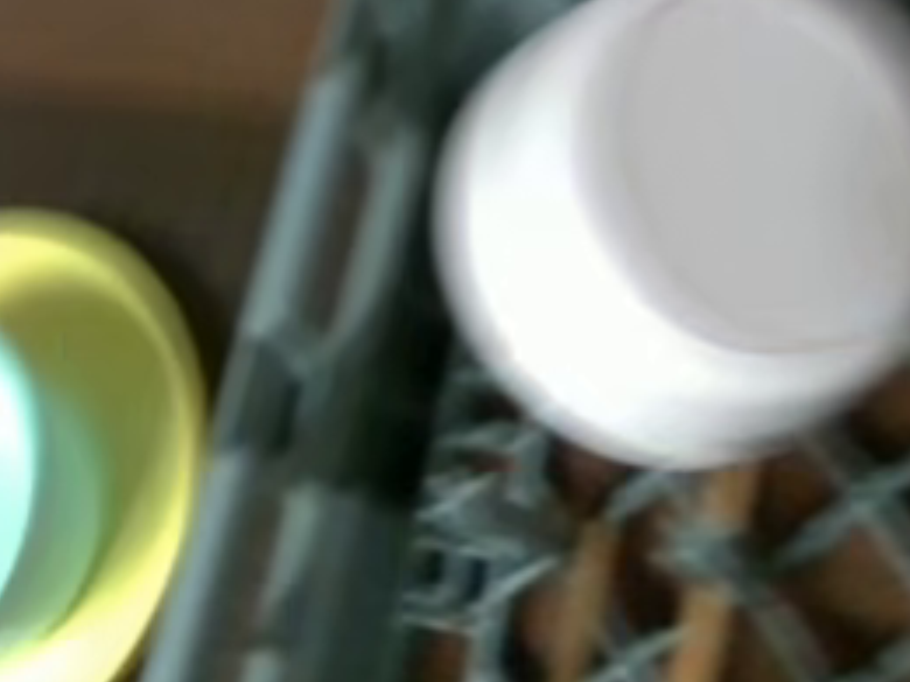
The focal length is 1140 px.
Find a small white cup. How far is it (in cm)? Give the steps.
Location: (708, 169)
Edges: (583, 9), (836, 409)
Span in the image = sqrt((836 - 583)^2 + (409 - 9)^2) = 473 px
Real span ≈ 9.9 cm
Depth = focal length * real span / span in the image = 1140 * 9.9 / 473 = 23.9 cm
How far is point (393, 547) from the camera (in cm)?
31.7
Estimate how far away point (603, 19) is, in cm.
23.2
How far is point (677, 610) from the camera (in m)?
0.306
